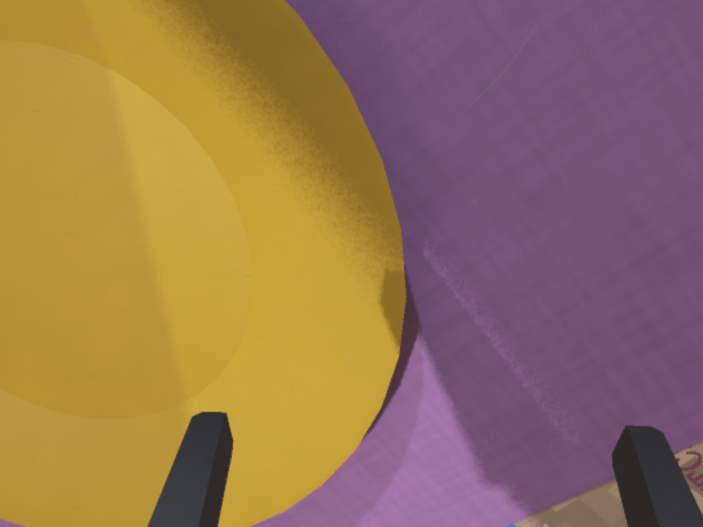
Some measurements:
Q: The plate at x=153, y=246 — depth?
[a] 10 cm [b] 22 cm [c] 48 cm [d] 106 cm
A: b
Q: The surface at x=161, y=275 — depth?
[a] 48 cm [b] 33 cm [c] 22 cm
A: c
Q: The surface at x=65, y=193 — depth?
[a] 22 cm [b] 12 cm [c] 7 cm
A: a
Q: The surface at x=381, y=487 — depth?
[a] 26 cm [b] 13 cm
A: a
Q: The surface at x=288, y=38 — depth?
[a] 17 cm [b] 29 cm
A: a
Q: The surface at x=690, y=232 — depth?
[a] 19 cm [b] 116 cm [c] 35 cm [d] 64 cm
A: a
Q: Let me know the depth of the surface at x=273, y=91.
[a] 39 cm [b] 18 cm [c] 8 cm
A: b
